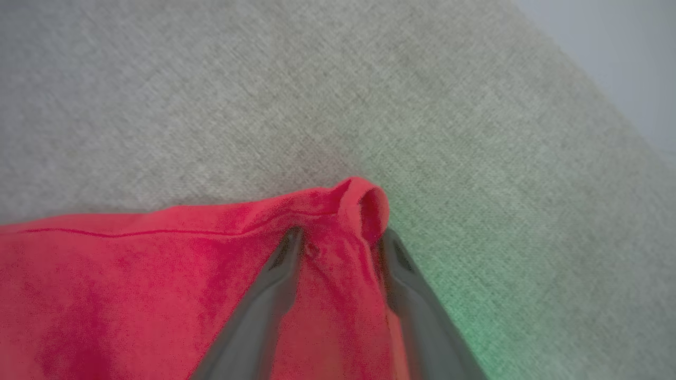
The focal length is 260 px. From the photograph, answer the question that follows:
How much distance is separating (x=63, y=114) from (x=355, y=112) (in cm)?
11.2

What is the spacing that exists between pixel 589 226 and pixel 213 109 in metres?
0.17

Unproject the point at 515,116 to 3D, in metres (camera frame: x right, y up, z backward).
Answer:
(0.079, 0.033, -0.113)

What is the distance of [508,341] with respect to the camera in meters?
0.10

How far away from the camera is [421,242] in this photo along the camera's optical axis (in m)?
0.10

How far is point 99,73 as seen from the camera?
3.78 inches

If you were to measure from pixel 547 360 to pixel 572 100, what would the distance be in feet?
0.38

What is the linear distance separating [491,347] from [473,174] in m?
0.07

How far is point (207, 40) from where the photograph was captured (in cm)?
10.1

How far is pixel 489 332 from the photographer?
0.10m

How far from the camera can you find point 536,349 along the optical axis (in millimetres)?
102

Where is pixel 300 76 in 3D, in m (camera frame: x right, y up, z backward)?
(-0.014, 0.045, -0.102)

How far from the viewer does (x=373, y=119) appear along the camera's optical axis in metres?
0.10

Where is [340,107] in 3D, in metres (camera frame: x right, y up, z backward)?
(0.002, 0.033, -0.103)

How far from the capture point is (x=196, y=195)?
9.5cm

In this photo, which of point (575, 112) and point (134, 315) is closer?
point (134, 315)

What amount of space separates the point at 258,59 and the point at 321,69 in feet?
0.08

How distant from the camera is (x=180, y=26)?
101 mm

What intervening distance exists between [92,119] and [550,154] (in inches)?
7.42
